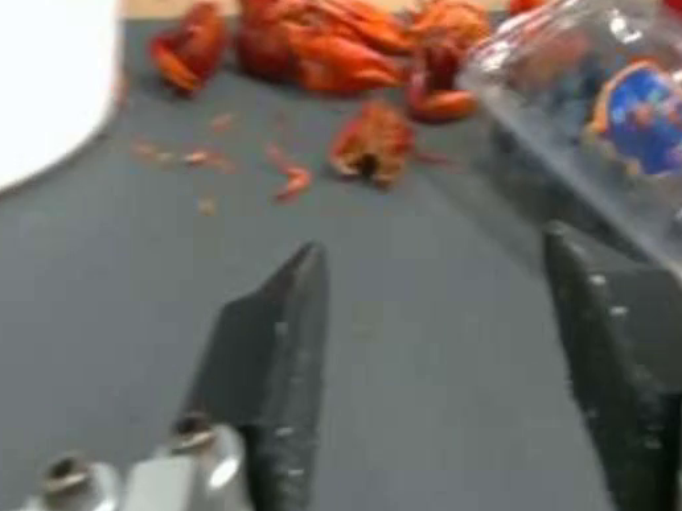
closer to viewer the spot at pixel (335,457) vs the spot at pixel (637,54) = The spot at pixel (335,457).
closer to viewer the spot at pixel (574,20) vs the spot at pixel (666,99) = The spot at pixel (666,99).
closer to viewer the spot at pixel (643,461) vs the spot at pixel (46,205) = The spot at pixel (643,461).
